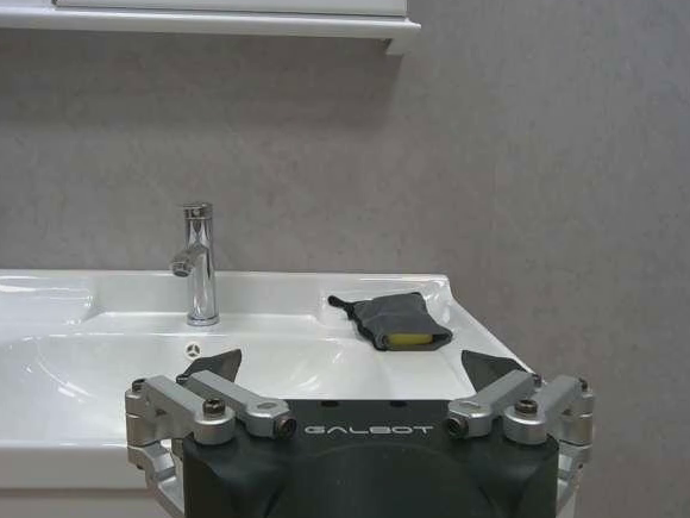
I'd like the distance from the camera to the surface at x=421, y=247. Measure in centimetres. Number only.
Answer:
81.5
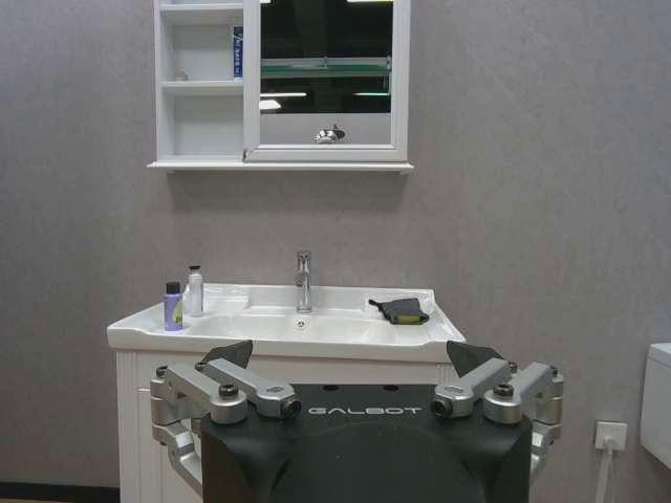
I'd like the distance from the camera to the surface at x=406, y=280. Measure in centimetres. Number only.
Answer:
132.8
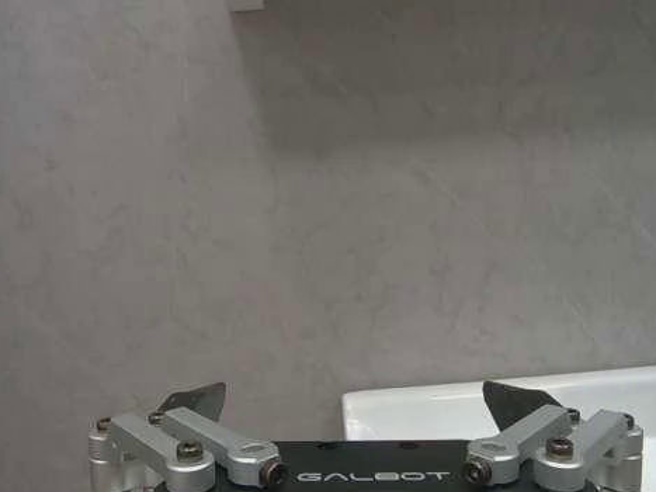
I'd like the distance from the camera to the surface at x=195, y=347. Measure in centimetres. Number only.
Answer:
54.6
